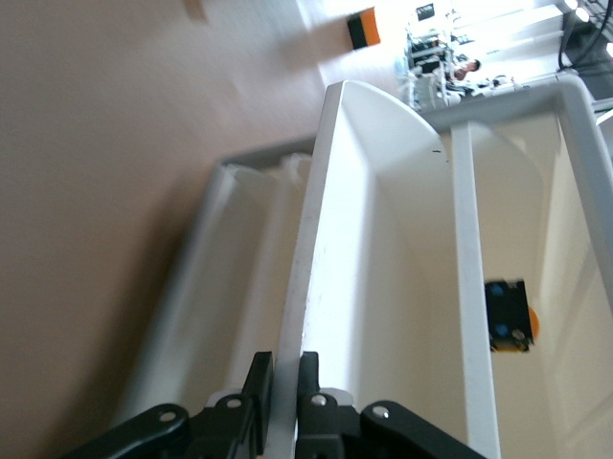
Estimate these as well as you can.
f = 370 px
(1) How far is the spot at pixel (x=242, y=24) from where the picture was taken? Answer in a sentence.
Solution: The distance from the camera to the spot at pixel (x=242, y=24) is 424 mm.
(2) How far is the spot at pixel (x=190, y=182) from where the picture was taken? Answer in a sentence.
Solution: The distance from the camera to the spot at pixel (x=190, y=182) is 322 mm.
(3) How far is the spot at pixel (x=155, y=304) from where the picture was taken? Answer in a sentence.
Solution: The distance from the camera to the spot at pixel (x=155, y=304) is 276 mm.
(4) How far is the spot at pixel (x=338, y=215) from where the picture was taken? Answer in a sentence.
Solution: The distance from the camera to the spot at pixel (x=338, y=215) is 233 mm.
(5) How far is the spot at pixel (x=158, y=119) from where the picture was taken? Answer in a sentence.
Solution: The distance from the camera to the spot at pixel (x=158, y=119) is 295 mm.
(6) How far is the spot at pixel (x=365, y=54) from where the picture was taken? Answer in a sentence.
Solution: The distance from the camera to the spot at pixel (x=365, y=54) is 957 mm.
